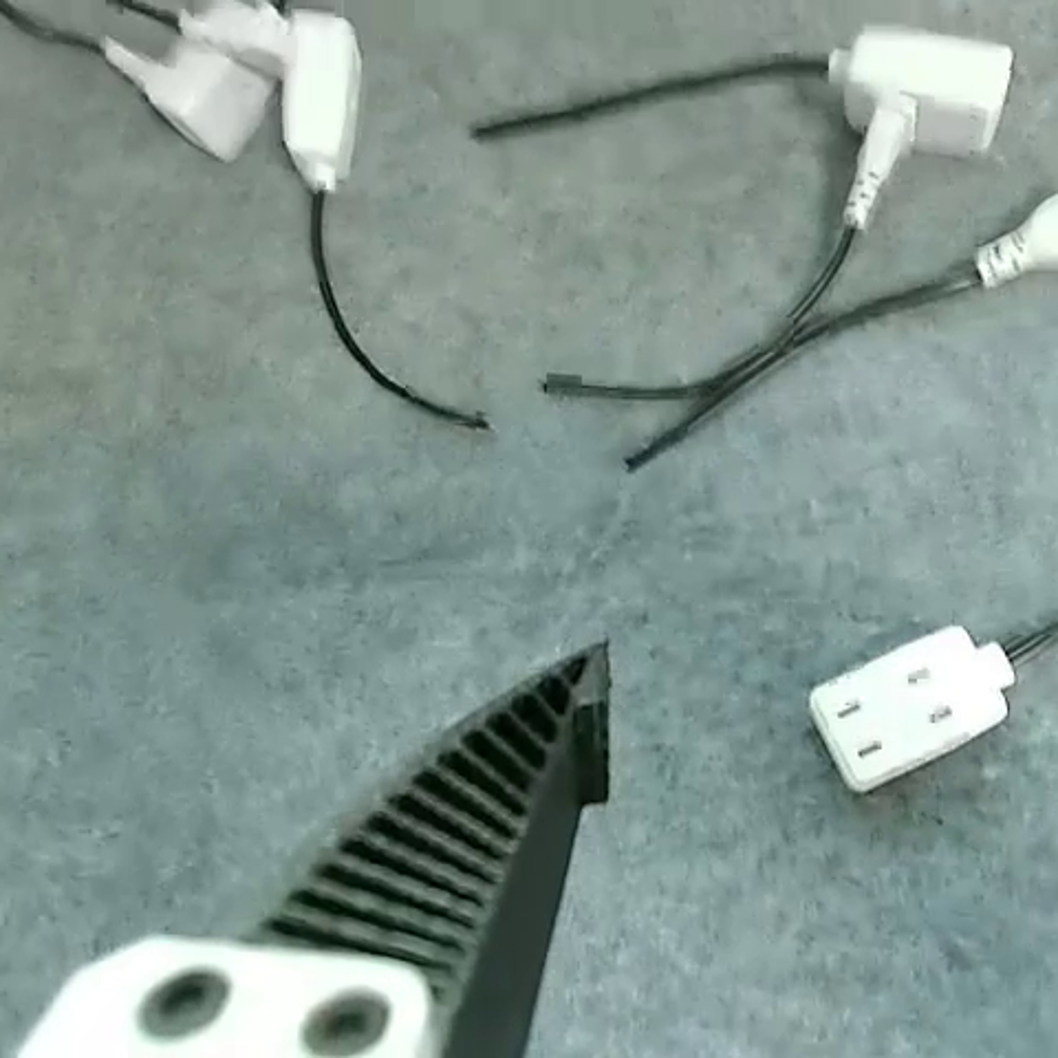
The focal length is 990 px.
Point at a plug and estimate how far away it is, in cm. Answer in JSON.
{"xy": [895, 715], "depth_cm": 27.4}
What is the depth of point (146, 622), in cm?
34.4
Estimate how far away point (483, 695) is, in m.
0.316
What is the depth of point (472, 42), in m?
0.377
